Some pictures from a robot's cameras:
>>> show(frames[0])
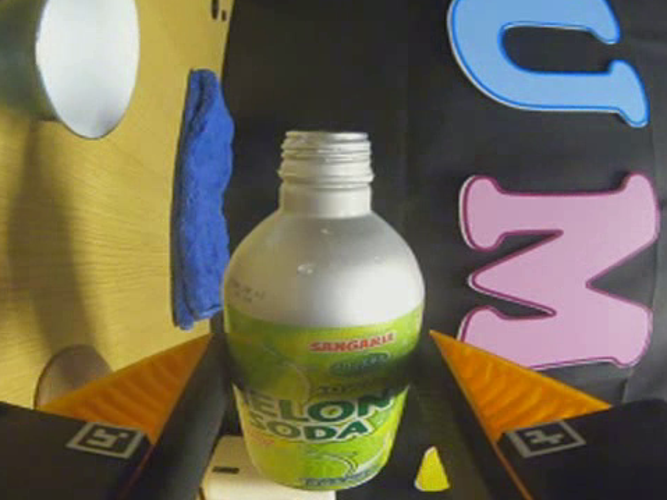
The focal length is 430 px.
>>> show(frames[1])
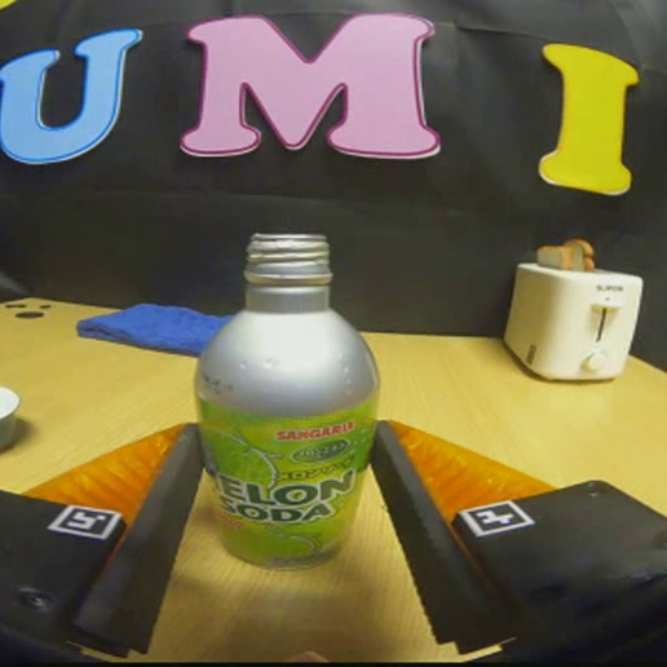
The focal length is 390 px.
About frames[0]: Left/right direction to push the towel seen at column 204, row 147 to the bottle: right.
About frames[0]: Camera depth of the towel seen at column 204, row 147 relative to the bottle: farther.
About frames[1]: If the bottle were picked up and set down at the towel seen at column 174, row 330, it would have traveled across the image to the left.
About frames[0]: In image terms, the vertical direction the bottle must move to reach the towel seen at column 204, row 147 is up.
